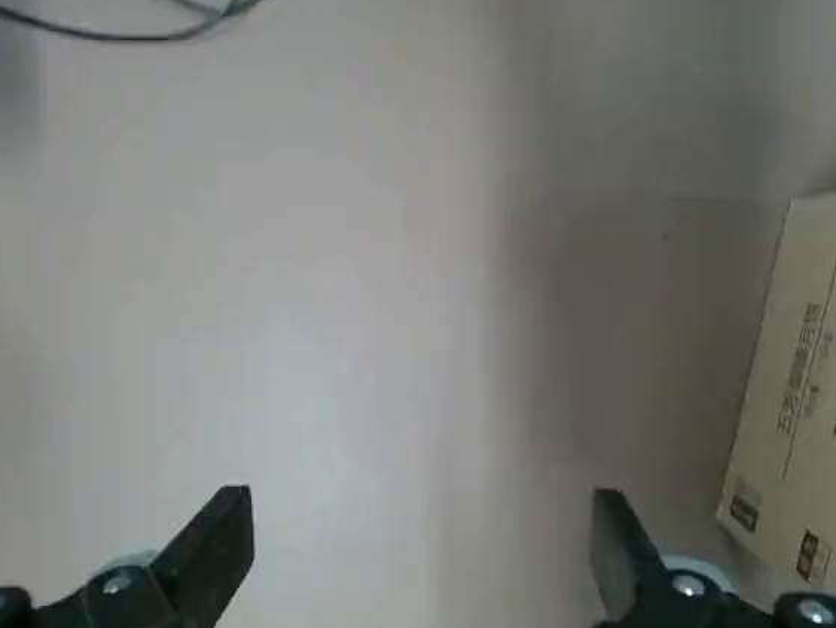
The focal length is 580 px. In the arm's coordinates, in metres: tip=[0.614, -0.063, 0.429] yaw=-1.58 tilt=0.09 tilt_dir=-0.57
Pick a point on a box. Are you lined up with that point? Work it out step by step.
Box: at (826, 496)
Spot straight below the gripper: (435, 339)
Offset right in the picture ≈ 0.306 m
Offset up in the picture ≈ -0.111 m
Picture right, in the arm's axes = (cos(yaw), sin(yaw)) = (cos(-1.58), sin(-1.58)) = (-0.009, -1.000)
Picture up, in the arm's axes = (-sin(yaw), cos(yaw)) = (1.000, -0.009)
Move = offset right · picture right + offset up · picture up = 0.306 · (-0.009, -1.000) + (-0.111) · (1.000, -0.009) = (-0.114, -0.305) m
New position = tip + move = (0.614, -0.063) + (-0.114, -0.305) = (0.500, -0.368) m
Distance to move = √((-0.114)² + (-0.305)²) = 0.326 m
Lined up (within 0.02 m)? 0.326 ≥ 0.02, so no
